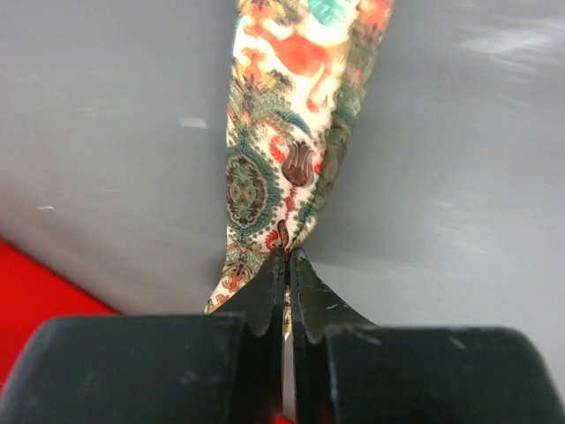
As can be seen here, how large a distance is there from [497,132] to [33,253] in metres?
0.24

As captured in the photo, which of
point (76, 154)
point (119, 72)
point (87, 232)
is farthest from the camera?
point (87, 232)

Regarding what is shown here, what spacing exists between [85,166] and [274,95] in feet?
0.35

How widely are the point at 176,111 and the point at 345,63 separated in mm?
71

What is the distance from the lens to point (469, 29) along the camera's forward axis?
3.96 inches

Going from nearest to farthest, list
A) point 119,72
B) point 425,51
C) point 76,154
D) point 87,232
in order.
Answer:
1. point 425,51
2. point 119,72
3. point 76,154
4. point 87,232

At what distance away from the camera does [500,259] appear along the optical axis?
0.13 metres

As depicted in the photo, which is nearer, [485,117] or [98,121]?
[485,117]

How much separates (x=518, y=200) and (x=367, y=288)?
6.8cm

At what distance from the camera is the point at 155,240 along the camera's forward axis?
171 millimetres

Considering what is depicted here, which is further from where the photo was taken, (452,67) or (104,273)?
(104,273)

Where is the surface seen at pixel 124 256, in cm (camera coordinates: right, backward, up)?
(-8.6, -18.1, -2.3)

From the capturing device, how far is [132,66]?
133 millimetres

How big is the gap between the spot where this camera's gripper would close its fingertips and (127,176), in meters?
0.08

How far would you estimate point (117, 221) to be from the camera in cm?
17.2

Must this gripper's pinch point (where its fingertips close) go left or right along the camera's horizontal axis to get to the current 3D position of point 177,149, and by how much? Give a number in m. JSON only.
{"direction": "left", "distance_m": 0.047}

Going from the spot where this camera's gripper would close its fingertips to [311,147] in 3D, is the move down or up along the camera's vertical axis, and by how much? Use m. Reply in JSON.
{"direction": "up", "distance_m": 0.040}

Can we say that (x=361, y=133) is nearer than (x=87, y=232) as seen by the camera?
Yes

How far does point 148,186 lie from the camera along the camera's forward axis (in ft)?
0.52

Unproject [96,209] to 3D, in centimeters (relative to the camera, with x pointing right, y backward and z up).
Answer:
(-9.6, -17.2, 0.1)

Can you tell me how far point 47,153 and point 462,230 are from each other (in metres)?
0.19

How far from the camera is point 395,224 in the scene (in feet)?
0.44

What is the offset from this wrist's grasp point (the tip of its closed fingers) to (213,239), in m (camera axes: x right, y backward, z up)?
(-0.035, -0.012, 0.006)

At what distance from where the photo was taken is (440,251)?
0.443ft

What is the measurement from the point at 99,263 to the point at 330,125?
0.15 m

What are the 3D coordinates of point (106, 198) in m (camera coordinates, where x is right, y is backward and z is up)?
(-0.088, -0.167, 0.007)

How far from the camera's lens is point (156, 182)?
15.5 centimetres
